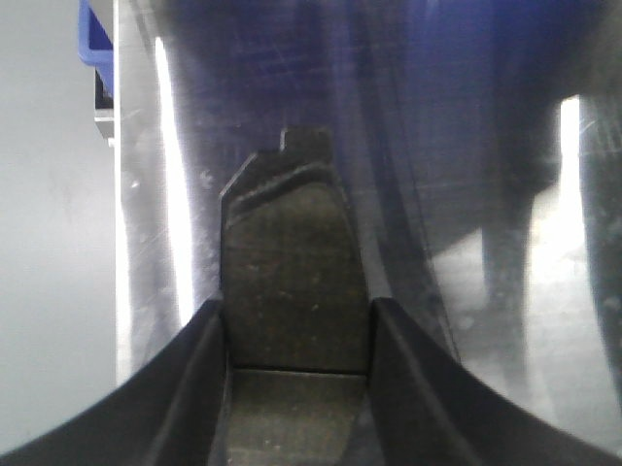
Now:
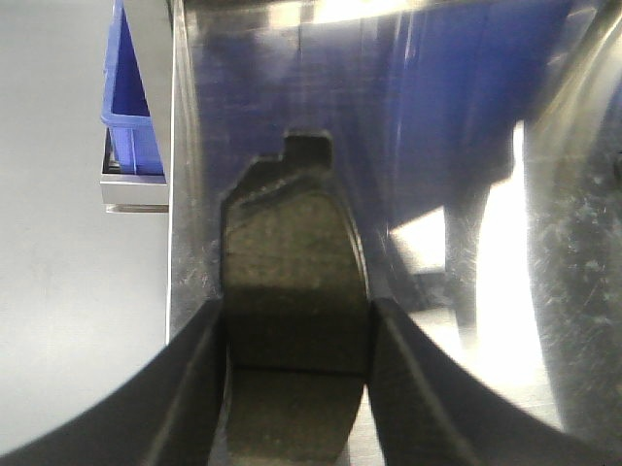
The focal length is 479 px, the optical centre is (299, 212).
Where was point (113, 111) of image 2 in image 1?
[91, 47]
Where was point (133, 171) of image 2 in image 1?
hidden
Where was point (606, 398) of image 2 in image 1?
out of view
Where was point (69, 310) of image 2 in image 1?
[92, 232]
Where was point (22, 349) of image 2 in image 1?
[54, 270]
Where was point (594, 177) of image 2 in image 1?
out of view
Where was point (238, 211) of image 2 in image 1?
moved
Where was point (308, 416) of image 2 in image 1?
moved
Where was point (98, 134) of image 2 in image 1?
hidden
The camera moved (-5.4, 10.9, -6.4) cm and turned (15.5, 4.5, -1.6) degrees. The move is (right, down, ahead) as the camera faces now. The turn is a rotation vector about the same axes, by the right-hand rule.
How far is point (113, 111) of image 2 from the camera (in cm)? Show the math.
Match in image 1: (91, 47)
Lens distortion: small
Without the rotation = (91, 47) rotated by (-15.5, -4.5, 1.6) degrees = (61, 173)
Shift in y = 173 − 111 = 62 px
Pixels from centre = 173 − 212 = -39 px
Depth = (focal length × move down − pixels from centre × move ahead) / shift = (479 × 10.9 − (-39) × (-6.4)) / 62 = (5221.1 − 249.6) / 62 = 4971.5 / 62 = 80.2 cm
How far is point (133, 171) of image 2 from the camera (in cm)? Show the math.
Match in image 1: hidden, so can't triangulate
Depth by eye ≈ 93.7 cm
